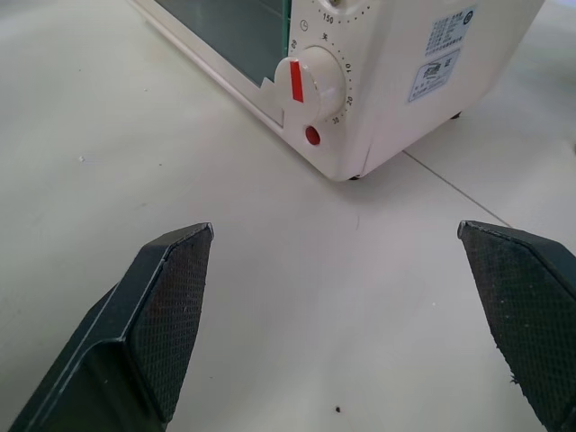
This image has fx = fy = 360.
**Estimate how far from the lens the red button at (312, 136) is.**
approximately 22.3 cm

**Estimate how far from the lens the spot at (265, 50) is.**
approximately 21.6 cm

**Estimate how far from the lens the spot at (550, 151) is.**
approximately 28.9 cm

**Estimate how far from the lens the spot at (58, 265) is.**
approximately 20.5 cm

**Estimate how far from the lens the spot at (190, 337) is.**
approximately 8.1 cm

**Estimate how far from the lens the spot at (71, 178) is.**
approximately 24.7 cm

